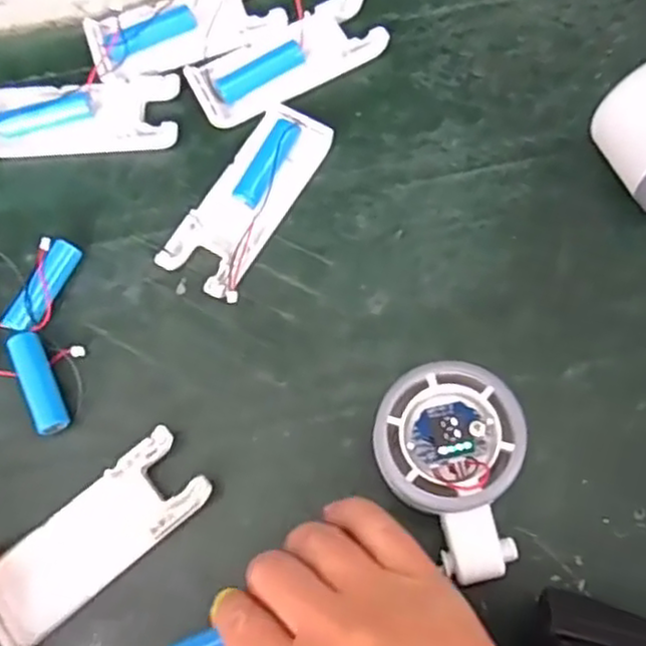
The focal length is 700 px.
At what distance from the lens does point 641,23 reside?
1.236ft

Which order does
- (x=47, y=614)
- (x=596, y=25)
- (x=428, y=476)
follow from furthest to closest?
(x=596, y=25), (x=47, y=614), (x=428, y=476)

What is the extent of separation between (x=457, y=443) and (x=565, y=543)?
3.10 inches

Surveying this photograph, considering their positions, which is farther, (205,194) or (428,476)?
(205,194)

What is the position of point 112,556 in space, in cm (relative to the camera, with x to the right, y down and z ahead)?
(-9.2, 10.3, 31.3)

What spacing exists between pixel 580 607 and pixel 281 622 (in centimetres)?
11.1

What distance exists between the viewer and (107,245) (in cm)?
36.7

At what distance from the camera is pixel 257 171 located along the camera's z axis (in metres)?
0.360

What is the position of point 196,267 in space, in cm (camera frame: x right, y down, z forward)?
(-6.4, -2.8, 36.2)

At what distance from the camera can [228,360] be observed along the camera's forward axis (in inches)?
13.60

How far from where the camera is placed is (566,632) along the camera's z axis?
9.72 inches

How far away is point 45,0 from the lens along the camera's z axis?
414 mm

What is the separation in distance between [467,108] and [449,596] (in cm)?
24.8

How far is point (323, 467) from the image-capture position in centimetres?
32.6

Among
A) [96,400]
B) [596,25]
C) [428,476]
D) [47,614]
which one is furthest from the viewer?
[596,25]

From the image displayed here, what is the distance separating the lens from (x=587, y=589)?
294 mm

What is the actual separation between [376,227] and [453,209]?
1.60 inches

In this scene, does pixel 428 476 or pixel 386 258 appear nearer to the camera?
pixel 428 476

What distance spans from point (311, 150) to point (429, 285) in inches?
3.72

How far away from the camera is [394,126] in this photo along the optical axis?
375 mm

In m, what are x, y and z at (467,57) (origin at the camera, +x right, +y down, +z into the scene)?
(0.080, -0.145, 0.382)

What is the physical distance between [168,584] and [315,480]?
81 mm

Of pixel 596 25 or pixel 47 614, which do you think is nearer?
pixel 47 614
